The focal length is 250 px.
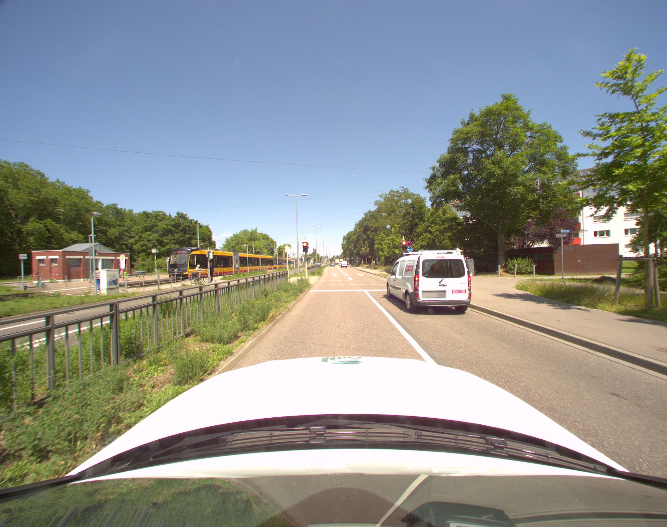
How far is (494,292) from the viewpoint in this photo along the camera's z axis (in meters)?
10.2

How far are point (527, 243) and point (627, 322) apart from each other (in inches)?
1282

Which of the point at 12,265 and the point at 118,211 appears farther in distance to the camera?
the point at 118,211

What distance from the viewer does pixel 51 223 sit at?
48933 mm

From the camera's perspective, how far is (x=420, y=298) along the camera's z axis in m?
7.03

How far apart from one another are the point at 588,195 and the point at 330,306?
7880mm

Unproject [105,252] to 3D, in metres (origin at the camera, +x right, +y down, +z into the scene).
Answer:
(-29.09, -1.22, 31.25)

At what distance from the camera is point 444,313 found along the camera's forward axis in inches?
286

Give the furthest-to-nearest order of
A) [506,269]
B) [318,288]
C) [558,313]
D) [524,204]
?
1. [506,269]
2. [524,204]
3. [318,288]
4. [558,313]

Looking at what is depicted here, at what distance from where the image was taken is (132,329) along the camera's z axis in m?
3.47

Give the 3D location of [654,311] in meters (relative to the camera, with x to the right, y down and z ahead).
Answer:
(7.01, 1.09, 5.53)

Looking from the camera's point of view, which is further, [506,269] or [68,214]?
[68,214]

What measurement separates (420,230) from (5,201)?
8241 centimetres

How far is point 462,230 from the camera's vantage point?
22898mm

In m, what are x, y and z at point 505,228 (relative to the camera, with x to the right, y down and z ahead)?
(12.96, -2.55, 19.34)

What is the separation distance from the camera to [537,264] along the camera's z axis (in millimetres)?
19129

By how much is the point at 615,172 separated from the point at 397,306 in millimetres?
6374

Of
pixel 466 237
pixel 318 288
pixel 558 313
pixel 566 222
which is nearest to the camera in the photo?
pixel 558 313

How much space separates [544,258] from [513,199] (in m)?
5.25

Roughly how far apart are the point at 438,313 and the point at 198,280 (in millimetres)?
20539

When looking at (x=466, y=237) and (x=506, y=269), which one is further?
(x=466, y=237)

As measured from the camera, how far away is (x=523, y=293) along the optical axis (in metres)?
9.69

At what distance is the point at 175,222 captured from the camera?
6119 cm
